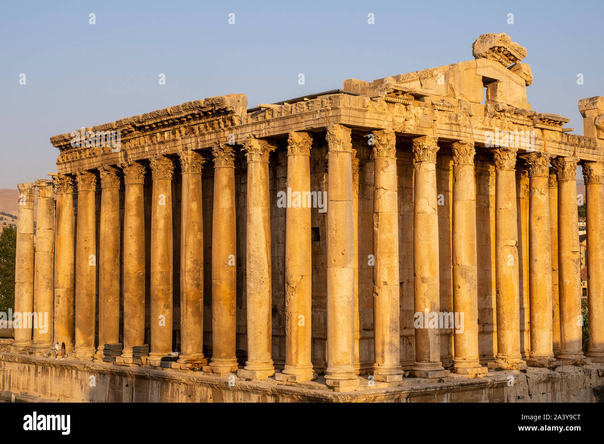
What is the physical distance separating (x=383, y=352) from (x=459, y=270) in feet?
16.3

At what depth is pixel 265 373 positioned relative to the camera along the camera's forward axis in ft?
92.5

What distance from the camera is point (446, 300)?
1282 inches

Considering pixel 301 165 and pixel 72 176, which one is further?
pixel 72 176

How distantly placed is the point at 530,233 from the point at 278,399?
13336 mm

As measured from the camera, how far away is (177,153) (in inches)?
1288

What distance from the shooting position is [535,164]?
1315 inches

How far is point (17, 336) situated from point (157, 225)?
45.0 feet

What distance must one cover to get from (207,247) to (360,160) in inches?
334

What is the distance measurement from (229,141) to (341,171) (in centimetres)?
566

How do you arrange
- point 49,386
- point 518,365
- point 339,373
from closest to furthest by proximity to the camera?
point 339,373 → point 518,365 → point 49,386

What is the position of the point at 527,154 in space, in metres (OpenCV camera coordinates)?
(8.95, -2.66, 33.44)

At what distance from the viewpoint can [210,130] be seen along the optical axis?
31359mm

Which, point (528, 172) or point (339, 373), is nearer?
point (339, 373)

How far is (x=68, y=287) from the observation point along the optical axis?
39.5 m

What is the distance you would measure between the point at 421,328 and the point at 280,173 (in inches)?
319

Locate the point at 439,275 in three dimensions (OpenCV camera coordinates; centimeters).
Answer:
(538, 209, 3291)

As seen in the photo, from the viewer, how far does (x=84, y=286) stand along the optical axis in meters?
37.8

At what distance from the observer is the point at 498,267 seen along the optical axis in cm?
3198

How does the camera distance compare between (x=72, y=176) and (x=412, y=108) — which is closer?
(x=412, y=108)

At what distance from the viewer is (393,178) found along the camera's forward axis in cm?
2750

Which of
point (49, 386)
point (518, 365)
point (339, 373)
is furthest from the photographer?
point (49, 386)

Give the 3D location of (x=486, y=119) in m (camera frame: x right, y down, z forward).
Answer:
(6.83, -3.81, 31.19)
